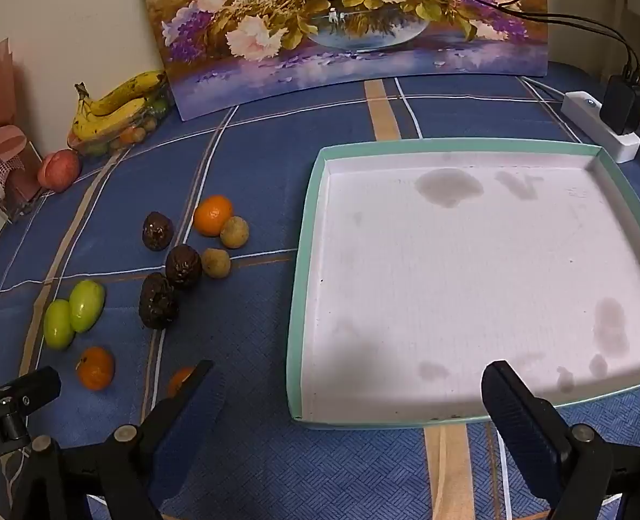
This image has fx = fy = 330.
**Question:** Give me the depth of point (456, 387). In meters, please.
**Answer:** The depth is 0.178 meters.

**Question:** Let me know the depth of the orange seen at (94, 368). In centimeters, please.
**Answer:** 21.6 centimeters from the camera.

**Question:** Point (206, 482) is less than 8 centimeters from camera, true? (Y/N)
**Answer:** N

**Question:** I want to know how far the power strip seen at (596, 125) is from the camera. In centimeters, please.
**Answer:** Close to 26.8 centimeters.

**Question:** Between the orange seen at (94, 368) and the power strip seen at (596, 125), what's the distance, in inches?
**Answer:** Close to 22.5 inches.

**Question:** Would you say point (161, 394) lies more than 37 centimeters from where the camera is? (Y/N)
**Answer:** N

